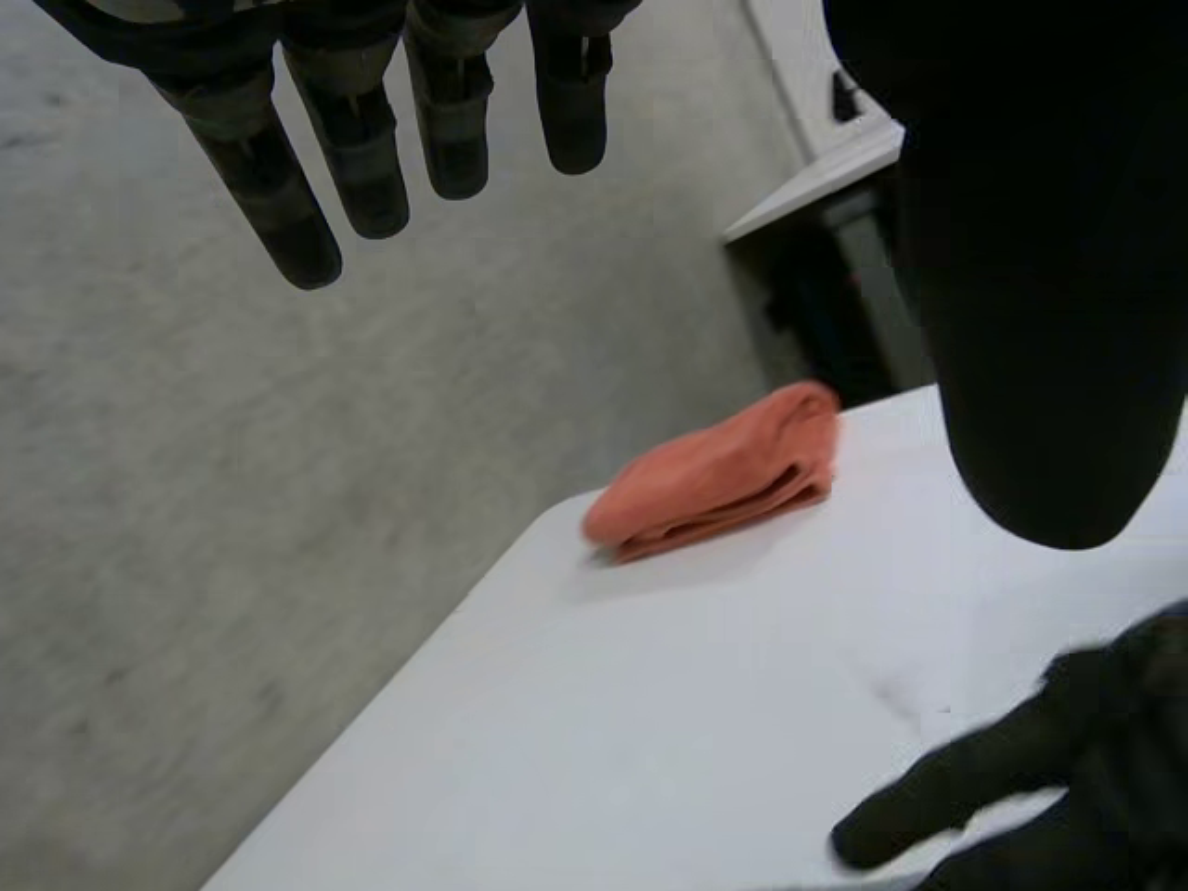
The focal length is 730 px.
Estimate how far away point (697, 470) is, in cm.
60.9
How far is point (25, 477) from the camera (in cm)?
53.1
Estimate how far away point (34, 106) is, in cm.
60.4
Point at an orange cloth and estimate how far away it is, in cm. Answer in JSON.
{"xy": [717, 474], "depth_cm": 59.1}
